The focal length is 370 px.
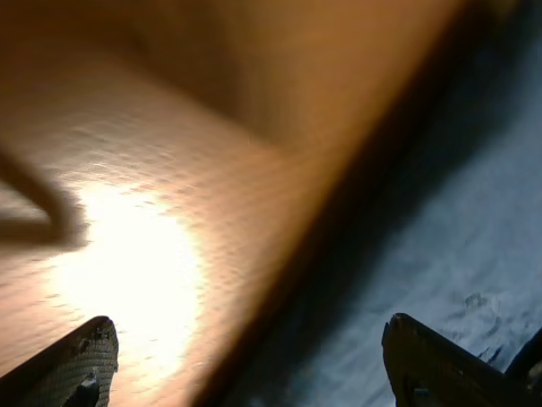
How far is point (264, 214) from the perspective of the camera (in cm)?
14.2

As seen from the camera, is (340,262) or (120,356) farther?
(340,262)

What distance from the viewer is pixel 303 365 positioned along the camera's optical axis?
0.162m

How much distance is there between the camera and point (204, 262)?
0.136 m

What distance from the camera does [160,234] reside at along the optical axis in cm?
12.2

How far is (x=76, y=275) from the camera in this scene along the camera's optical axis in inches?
4.41

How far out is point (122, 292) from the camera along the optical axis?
0.123 metres

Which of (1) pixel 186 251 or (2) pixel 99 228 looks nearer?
(2) pixel 99 228

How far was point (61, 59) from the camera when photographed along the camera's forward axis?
0.087 m

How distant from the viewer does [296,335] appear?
164mm

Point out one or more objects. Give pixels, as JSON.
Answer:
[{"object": "navy fabric", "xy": [519, 192]}]

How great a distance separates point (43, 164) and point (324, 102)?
93 millimetres

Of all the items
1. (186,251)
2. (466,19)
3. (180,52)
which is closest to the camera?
(180,52)

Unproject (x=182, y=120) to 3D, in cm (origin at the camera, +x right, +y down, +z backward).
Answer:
(-2.7, -2.5, -11.0)

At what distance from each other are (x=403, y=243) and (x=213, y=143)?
9.3 centimetres

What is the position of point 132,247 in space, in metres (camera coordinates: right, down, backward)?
(-0.046, 0.014, -0.118)

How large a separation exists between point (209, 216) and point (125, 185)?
1.25 inches

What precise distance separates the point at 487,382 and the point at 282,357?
0.111 metres
